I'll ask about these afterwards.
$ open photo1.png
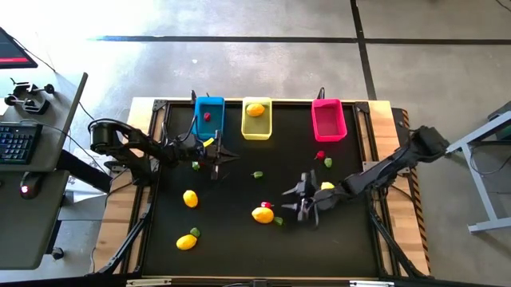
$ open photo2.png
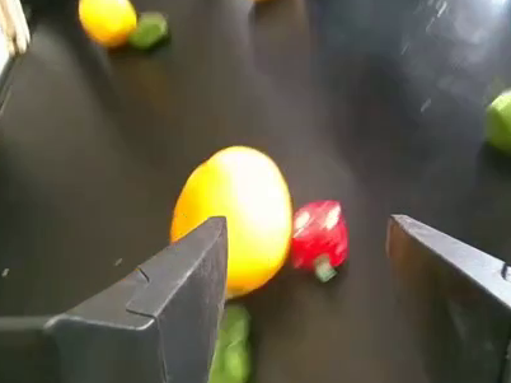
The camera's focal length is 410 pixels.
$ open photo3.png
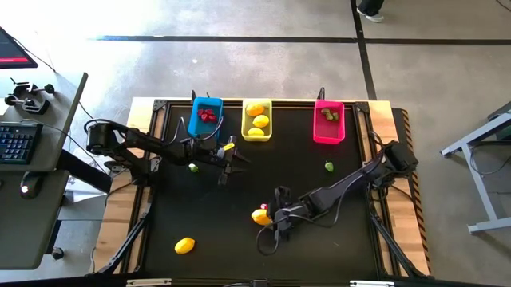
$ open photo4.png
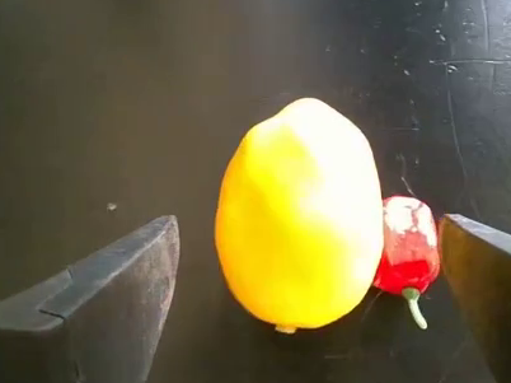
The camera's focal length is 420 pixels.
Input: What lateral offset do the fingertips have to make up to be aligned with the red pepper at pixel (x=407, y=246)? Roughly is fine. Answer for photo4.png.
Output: Maybe 36 millimetres to the right.
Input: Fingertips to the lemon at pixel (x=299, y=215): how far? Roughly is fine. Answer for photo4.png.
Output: My estimate: 15 millimetres.
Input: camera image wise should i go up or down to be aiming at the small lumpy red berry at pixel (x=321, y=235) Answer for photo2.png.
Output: Head down to aim at the small lumpy red berry at pixel (x=321, y=235).
